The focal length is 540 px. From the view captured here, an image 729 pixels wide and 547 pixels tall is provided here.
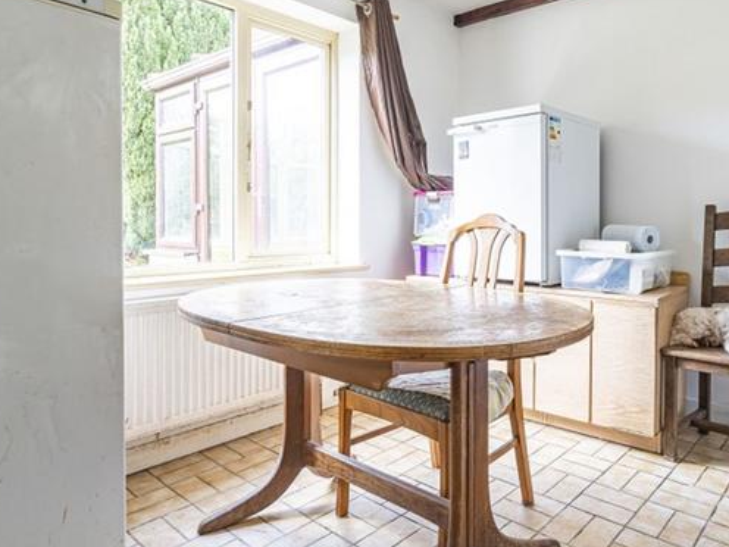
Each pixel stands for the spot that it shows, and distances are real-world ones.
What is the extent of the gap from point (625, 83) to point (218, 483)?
287cm

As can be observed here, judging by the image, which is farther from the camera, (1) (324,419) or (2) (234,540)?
(1) (324,419)

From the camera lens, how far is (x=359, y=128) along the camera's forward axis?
3.22 meters

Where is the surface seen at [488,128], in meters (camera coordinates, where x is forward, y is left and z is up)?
(2.77, -0.70, 0.79)

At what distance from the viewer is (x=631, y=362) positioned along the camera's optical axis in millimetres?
2306

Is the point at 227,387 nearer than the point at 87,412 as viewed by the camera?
No

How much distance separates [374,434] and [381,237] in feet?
4.95

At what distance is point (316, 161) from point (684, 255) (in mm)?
2210

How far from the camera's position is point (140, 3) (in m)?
2.69

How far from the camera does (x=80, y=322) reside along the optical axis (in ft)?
5.48

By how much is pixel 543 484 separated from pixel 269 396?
4.55 feet

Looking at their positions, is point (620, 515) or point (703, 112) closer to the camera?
point (620, 515)

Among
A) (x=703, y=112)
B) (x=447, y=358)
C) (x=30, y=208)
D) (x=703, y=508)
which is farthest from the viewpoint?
(x=703, y=112)

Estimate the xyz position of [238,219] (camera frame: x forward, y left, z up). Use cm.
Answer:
(297, 59, 30)

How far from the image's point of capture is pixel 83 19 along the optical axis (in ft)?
5.22

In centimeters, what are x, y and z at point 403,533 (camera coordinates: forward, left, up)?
(194, -17, -88)

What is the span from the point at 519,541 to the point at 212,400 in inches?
61.2

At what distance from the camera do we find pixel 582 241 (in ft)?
8.50

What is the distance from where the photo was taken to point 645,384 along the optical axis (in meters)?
2.26

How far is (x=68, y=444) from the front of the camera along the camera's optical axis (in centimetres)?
168

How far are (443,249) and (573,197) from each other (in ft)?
2.69

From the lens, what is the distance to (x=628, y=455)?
2344mm

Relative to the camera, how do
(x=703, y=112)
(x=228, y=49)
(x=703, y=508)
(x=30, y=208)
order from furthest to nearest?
(x=228, y=49), (x=703, y=112), (x=703, y=508), (x=30, y=208)
